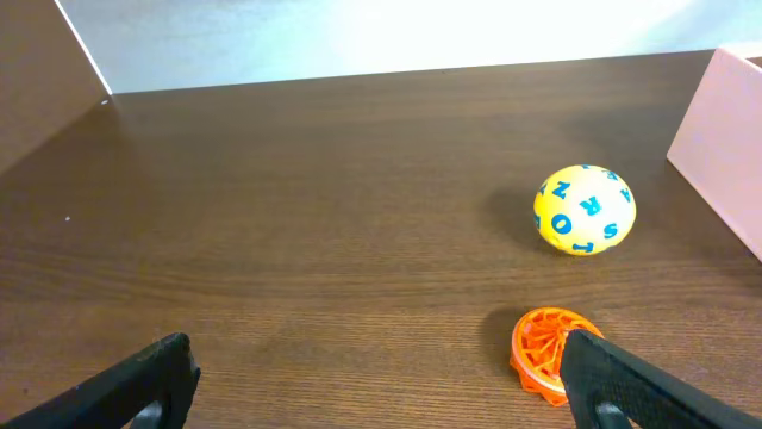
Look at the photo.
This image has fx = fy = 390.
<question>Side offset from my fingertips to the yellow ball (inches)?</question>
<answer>About 5.2 inches right, I think.</answer>
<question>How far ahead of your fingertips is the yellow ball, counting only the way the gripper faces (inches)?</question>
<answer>Around 6.4 inches forward.</answer>
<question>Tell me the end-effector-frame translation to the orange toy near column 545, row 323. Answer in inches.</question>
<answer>The fingertips will meet the orange toy near column 545, row 323 after a gripper-frame move of 3.8 inches right, 3.3 inches down and 4.2 inches forward.</answer>
